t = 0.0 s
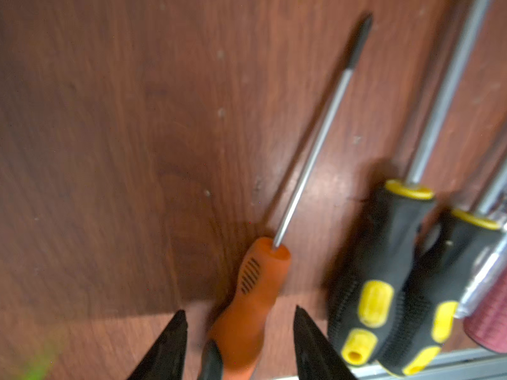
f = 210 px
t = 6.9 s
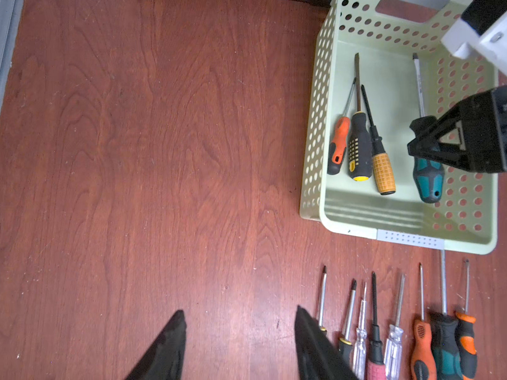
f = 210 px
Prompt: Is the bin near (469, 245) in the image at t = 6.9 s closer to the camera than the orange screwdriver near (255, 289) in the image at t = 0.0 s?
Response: No

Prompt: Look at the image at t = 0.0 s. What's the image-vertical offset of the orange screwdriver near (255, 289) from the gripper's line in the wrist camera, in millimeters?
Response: 17 millimeters up

